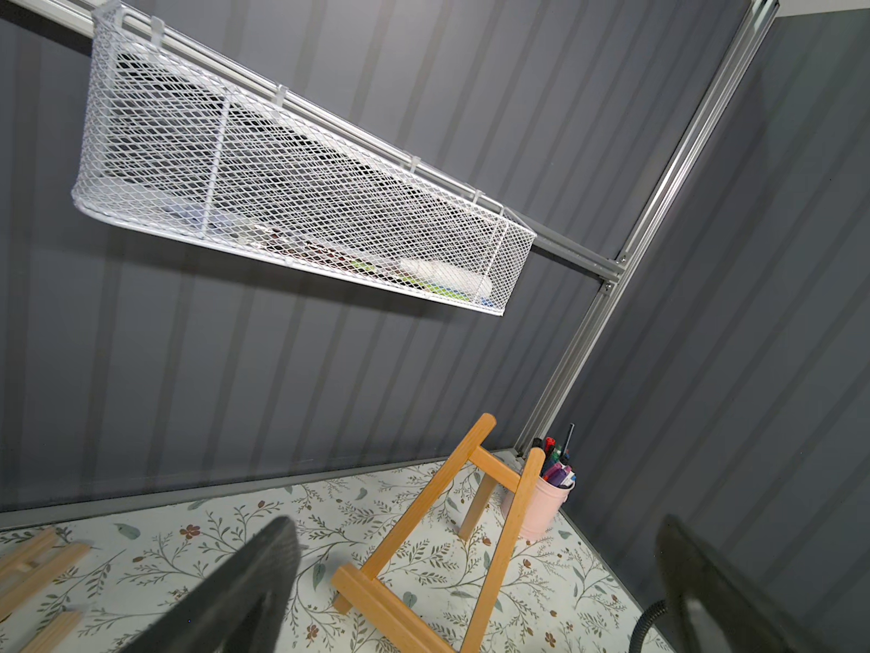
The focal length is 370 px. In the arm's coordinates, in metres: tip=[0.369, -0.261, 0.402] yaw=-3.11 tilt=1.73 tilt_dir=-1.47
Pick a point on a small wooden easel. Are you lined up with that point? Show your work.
Small wooden easel: pixel (363, 592)
Going straight down, the gripper lands: below the image
Gap right in the image ~ 0.004 m
Gap up in the image ~ 0.226 m
Image right, in the arm's axes = (cos(yaw), sin(yaw)) = (cos(-3.11), sin(-3.11)) = (-1.000, -0.032)
Image up, in the arm's axes = (-sin(yaw), cos(yaw)) = (0.032, -1.000)
Move = gap right * image right + gap up * image up = 0.004 * (-1.000, -0.032) + 0.226 * (0.032, -1.000) = (0.003, -0.226) m
New position = tip + move = (0.369, -0.261) + (0.003, -0.226) = (0.372, -0.487) m
Length of the move = sqrt(0.003**2 + (-0.226)**2) = 0.226 m
Lined up (within 0.02 m)? 0.226 >= 0.02, so no
